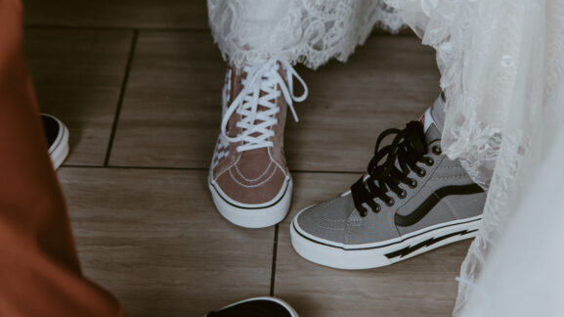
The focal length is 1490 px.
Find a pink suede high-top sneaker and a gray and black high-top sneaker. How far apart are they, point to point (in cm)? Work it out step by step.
Pink suede high-top sneaker: pixel (254, 144), depth: about 175.1 cm
Gray and black high-top sneaker: pixel (394, 203), depth: about 167.5 cm
Gap in the image plane: about 17.3 cm
Depth gap = 175.1 - 167.5 = 7.6 cm
Total distance = sqrt(gap in the image plane^2 + depth gap^2) = sqrt(17.3^2 + 7.6^2) = 18.9 cm
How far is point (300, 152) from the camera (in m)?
1.821
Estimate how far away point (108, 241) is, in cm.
168.6
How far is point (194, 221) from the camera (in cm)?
172.0
